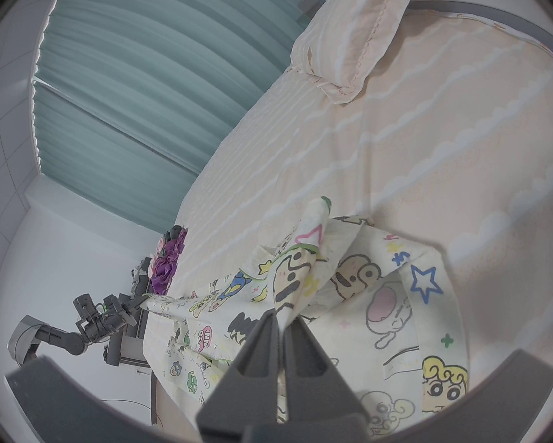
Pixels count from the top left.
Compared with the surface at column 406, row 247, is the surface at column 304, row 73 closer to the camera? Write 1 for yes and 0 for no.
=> 0
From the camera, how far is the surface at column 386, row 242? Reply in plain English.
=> The camera sees the surface at column 386, row 242 at a depth of 10.7 cm.
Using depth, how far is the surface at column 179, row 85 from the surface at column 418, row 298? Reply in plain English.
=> A string stretched from the surface at column 179, row 85 to the surface at column 418, row 298 would measure 169.2 cm.
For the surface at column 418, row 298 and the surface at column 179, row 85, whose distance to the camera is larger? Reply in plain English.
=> Of the pair the surface at column 418, row 298 and the surface at column 179, row 85, the one farther out is the surface at column 179, row 85.
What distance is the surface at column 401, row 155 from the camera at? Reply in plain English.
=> In this image, the depth of the surface at column 401, row 155 is roughly 14.3 cm.
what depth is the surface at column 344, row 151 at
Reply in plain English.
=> The surface at column 344, row 151 sits 20.4 cm from the camera.
